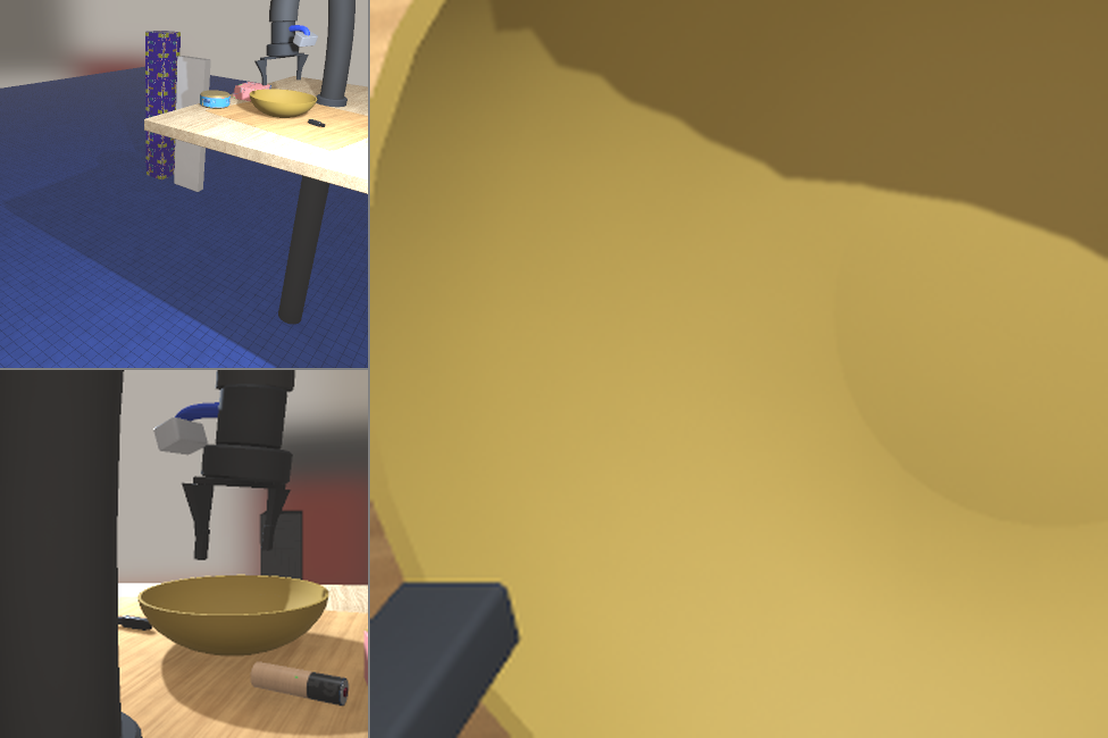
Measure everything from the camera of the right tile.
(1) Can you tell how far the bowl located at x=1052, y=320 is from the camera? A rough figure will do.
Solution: 7 in.
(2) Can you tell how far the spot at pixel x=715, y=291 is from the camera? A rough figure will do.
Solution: 8 in.
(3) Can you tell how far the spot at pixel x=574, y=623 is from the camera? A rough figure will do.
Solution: 7 in.
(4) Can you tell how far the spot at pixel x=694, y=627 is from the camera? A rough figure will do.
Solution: 8 in.
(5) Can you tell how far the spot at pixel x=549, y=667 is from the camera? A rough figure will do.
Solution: 7 in.
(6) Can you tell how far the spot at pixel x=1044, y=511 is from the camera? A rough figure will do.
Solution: 8 in.
